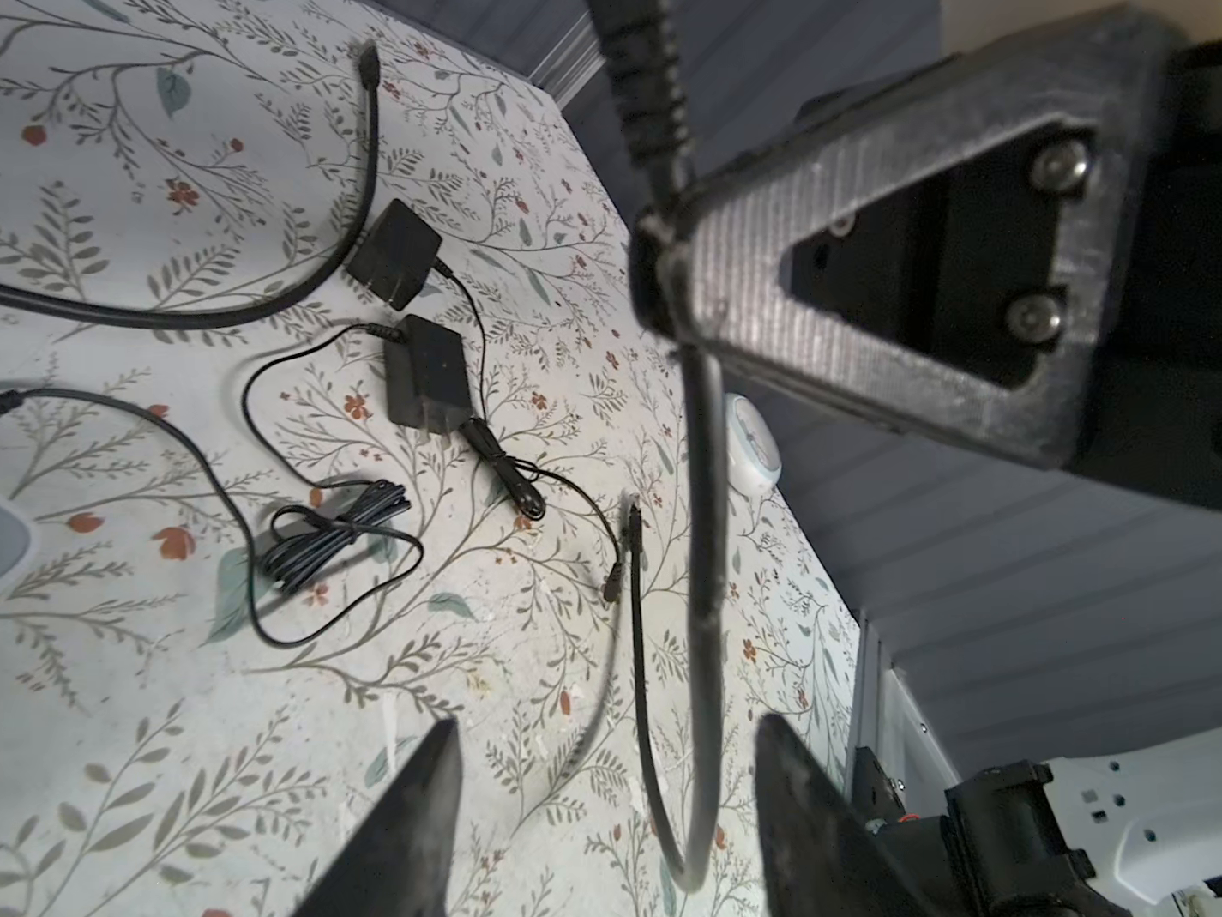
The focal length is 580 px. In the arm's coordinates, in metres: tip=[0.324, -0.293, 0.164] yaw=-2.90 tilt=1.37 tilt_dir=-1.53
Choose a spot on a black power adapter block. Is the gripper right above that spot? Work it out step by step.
Black power adapter block: pixel (393, 259)
Spot straight below the gripper: (228, 899)
Offset right in the image ~ -0.042 m, after correcting for the viewing angle (in raw pixels, the point is right of the landing spot)
Offset up in the image ~ 0.247 m
Image right, in the arm's axes = (cos(yaw), sin(yaw)) = (cos(-2.90), sin(-2.90)) = (-0.971, -0.239)
Image up, in the arm's axes = (-sin(yaw), cos(yaw)) = (0.239, -0.971)
Move = offset right * image right + offset up * image up = -0.042 * (-0.971, -0.239) + 0.247 * (0.239, -0.971) = (0.100, -0.230) m
Target = tip + move = (0.324, -0.293) + (0.100, -0.230) = (0.424, -0.523) m
Distance to move = sqrt(0.100**2 + (-0.230)**2) = 0.251 m
Lined up (within 0.02 m)? 0.251 >= 0.02, so no
